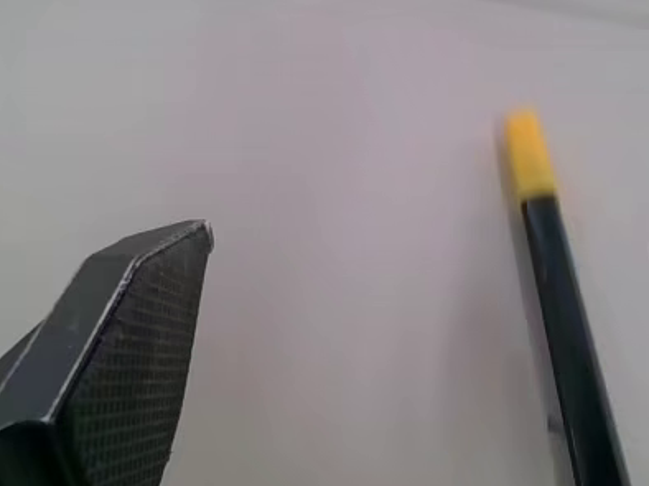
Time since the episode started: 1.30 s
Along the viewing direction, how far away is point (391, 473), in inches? 5.5
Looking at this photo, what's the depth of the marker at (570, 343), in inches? 6.2
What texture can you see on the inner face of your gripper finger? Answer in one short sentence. It has a grid-like texture of small raised squares.
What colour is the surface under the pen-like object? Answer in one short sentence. The surface is a pale greyish white.
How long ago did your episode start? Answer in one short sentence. The episode started 1.30 s ago.
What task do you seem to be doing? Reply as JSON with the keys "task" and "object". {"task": "possibly reaching to pick something up", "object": "pen-like object"}
